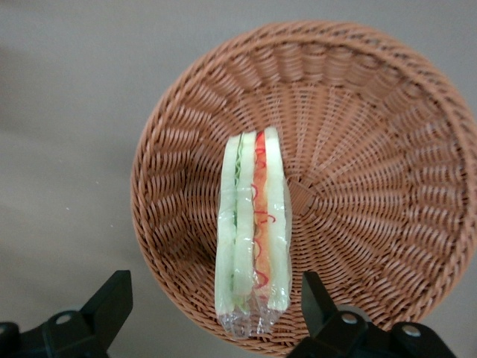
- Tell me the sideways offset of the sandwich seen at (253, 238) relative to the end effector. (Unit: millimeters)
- 21 mm to the right.
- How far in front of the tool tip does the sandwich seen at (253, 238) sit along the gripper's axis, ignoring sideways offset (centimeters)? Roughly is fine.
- 4 cm.
